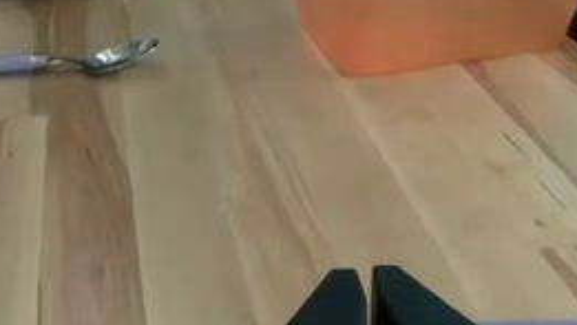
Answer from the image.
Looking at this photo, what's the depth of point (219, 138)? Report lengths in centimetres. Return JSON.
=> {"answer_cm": 41.2}
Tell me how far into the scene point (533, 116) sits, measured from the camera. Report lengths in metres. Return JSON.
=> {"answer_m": 0.429}
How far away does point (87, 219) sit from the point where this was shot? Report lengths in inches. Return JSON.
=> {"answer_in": 13.8}
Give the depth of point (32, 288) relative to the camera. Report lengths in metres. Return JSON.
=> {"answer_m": 0.312}
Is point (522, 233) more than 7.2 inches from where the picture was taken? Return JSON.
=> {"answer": true}
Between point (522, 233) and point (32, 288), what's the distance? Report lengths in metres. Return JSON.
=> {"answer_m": 0.226}
